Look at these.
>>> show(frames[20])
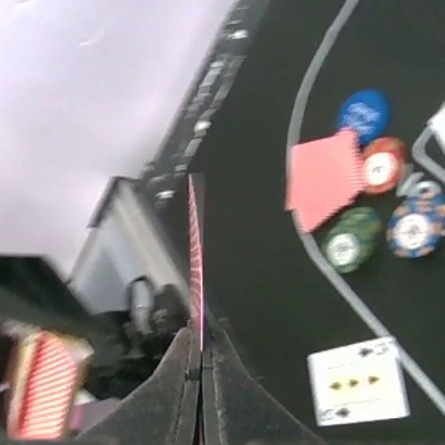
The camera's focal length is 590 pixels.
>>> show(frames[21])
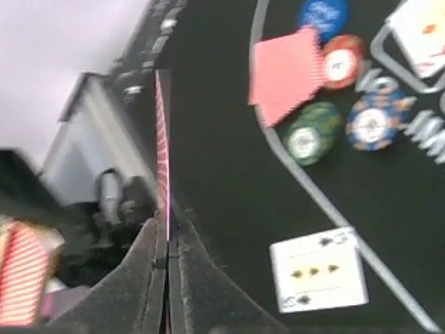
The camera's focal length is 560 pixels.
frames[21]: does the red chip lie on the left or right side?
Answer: right
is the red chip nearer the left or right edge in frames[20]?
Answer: right
